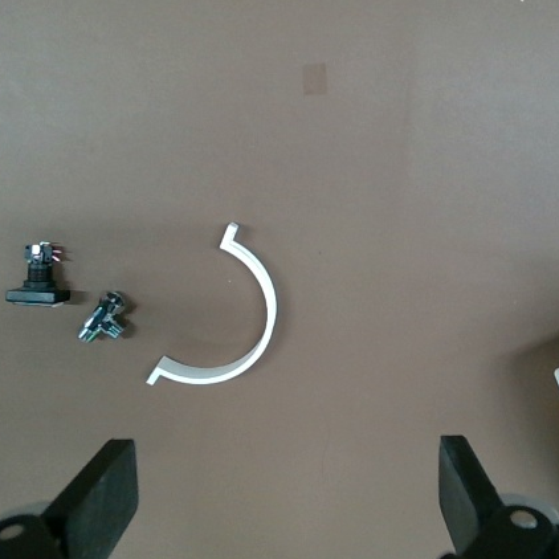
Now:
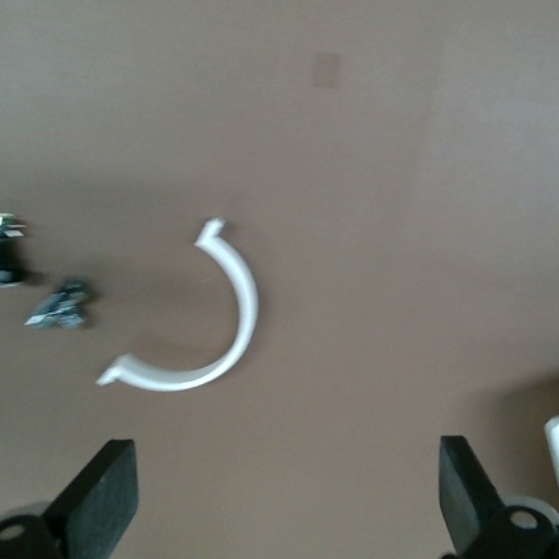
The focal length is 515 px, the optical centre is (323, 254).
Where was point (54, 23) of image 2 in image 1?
[72, 68]
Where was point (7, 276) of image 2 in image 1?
[53, 297]
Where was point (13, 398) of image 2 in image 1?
[70, 407]
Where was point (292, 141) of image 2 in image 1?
[291, 145]
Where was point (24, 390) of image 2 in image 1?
[78, 399]
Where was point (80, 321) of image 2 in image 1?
[121, 331]
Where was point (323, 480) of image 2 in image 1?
[357, 453]
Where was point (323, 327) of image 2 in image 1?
[340, 311]
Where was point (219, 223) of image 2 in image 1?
[235, 227]
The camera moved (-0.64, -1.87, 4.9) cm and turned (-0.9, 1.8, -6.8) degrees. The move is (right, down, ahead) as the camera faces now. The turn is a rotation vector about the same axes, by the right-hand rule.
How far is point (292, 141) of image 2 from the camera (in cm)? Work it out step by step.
In image 1: (291, 145)
Lens distortion: small
With the camera's turn undone = (291, 145) rotated by (0.9, -1.8, 6.8) degrees = (288, 132)
Parallax in y = 132 - 141 = -9 px, too small to triangulate
Estimated depth ≈ 46.7 cm
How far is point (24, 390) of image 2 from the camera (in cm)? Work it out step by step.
In image 1: (78, 399)
Lens distortion: small
With the camera's turn undone = (78, 399) rotated by (0.9, -1.8, 6.8) degrees = (44, 361)
Parallax in y = 361 - 390 = -29 px
Pixels from centre = 361 - 254 = 107 px
Depth = (focal length * move down - pixels from centre * move ahead) / parallax = (515 * (-1.87) - 107 * 4.9) / (-29) = (-963.05 - 524.3) / (-29) = -1487.35 / (-29) = 51.3 cm
